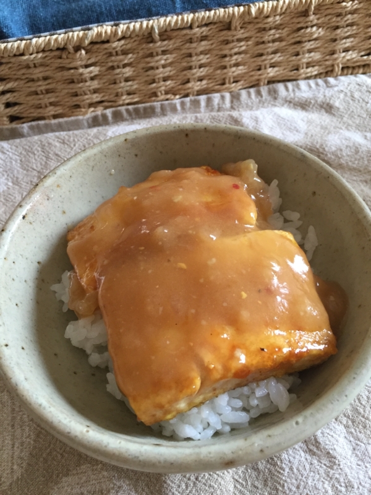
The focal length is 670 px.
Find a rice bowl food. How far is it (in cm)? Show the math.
Position in the image: (96, 330)
Endpoints: (162, 172), (219, 432)
Size in pixels = sqrt((219 - 162)**2 + (432 - 172)**2) = 266 px
Actual size ~ 9.8 cm
Depth = focal length * actual size / size in pixels = 670 * 9.8 / 266 = 24.7 cm
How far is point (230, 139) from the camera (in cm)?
28.2
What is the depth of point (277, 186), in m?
0.281
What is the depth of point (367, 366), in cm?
21.0
